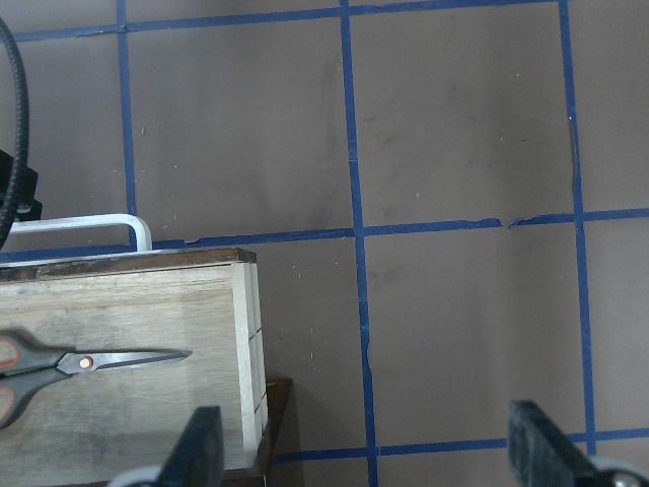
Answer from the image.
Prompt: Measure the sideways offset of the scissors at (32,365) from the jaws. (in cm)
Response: 21.6 centimeters left.

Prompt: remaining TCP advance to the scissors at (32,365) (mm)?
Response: Roughly 158 millimeters.

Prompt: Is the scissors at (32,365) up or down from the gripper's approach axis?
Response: Down.

